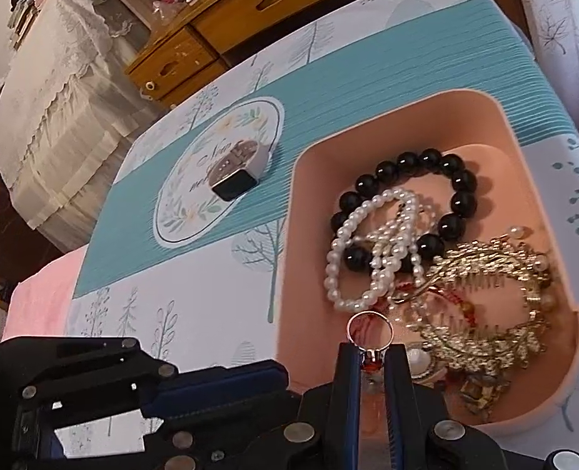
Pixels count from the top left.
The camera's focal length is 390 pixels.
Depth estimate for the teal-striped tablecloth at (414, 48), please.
Looking through the camera, the teal-striped tablecloth at (414, 48) is about 32.5cm away.

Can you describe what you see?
A pink container of beaded and gold-toned jewelry sits on a white, teal and patterned cloth, with a black gripper holding a small ring-like piece in front of it.

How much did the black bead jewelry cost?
I can't tell its price from the photo.

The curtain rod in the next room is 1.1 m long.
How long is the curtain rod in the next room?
The curtain rod in the next room is 1.1 m long.

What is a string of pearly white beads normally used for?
Wearing as jewelry.

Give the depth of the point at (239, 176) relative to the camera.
From where the picture was taken, the point at (239, 176) is about 34.2cm away.

